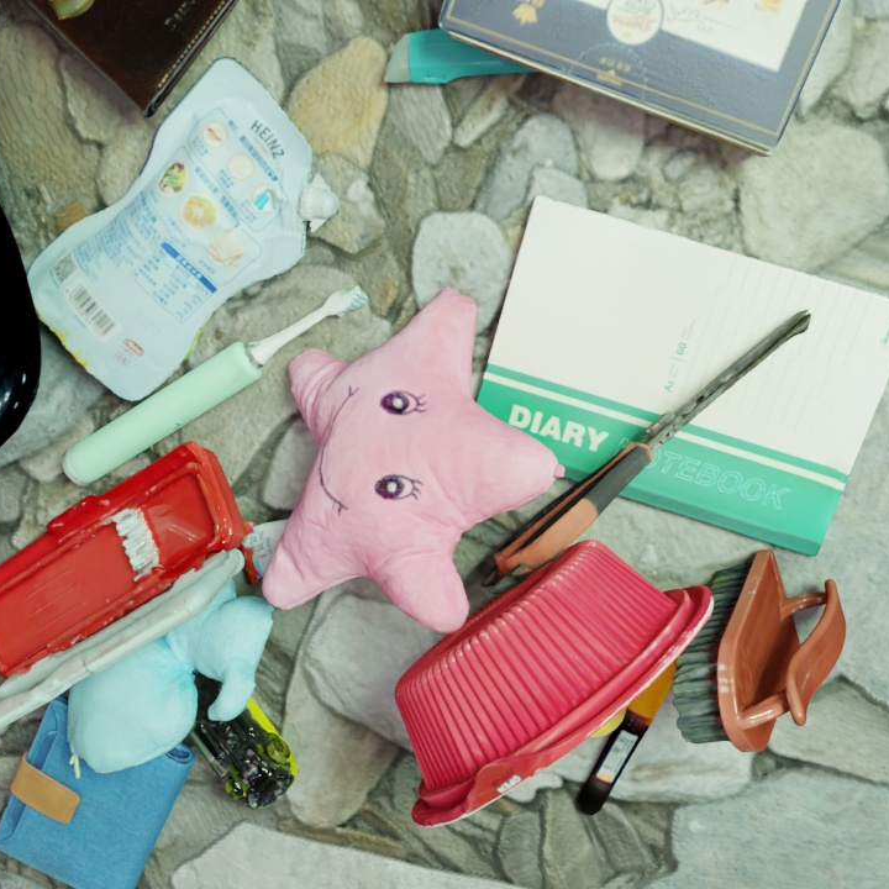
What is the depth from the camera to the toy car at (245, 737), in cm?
73.1
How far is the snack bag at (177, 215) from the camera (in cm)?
65.9
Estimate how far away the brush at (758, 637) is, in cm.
58.1
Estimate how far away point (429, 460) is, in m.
0.58
